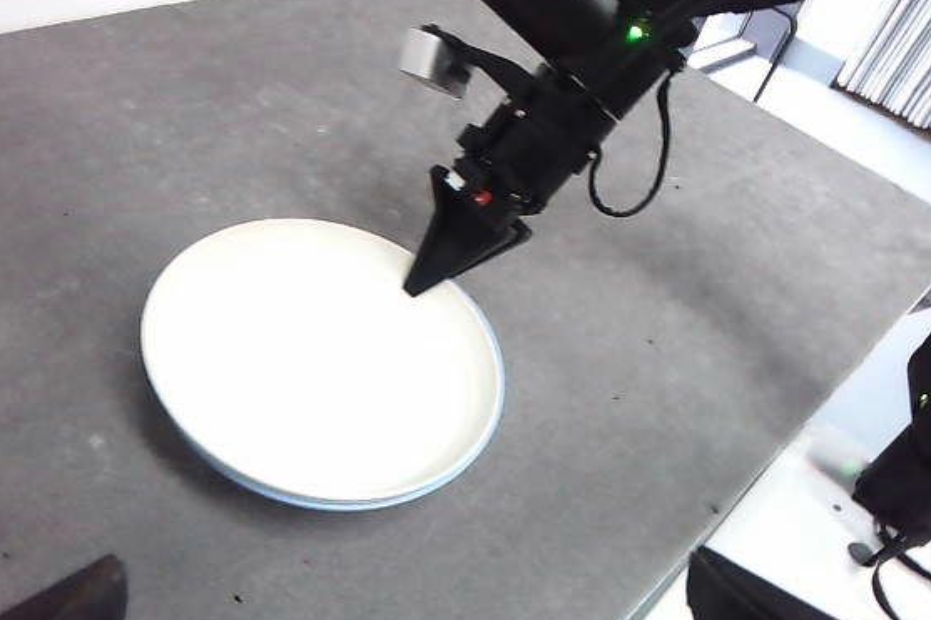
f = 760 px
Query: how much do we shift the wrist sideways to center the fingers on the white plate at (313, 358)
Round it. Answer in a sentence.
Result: Laterally, the white plate at (313, 358) lies away from the gripper tips by 6 cm left.
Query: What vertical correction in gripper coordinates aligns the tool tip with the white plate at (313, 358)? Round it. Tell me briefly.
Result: Go 8 cm down.
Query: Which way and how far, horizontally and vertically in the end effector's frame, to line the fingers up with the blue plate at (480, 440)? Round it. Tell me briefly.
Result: Move the gripper 4 cm right and 12 cm down.
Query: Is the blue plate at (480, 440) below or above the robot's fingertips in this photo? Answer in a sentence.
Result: The blue plate at (480, 440) appears above the robot's fingertips in the photo.
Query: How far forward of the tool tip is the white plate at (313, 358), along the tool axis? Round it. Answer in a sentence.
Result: Depth-wise, along the approach, the white plate at (313, 358) lies in front of the fingers by 36 cm.
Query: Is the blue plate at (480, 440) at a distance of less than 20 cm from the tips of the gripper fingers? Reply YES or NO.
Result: NO
